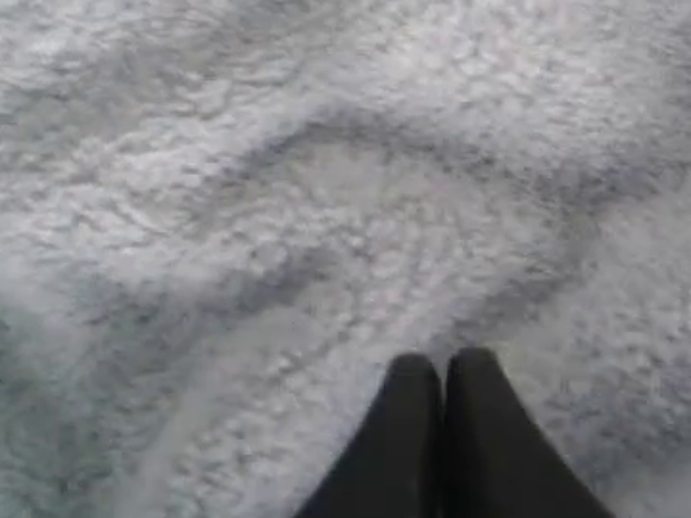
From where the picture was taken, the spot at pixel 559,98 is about 6.3 inches away.
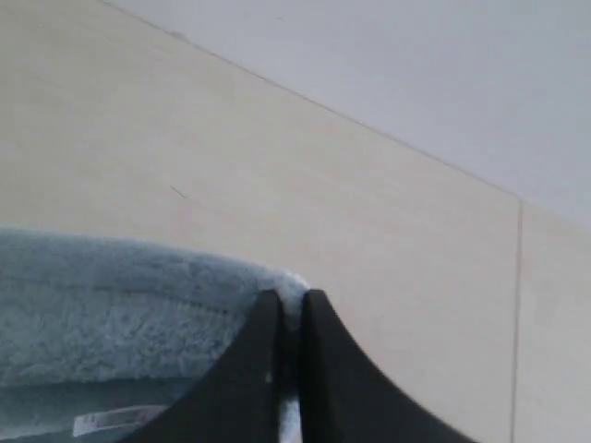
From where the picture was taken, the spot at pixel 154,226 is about 20.3 inches away.
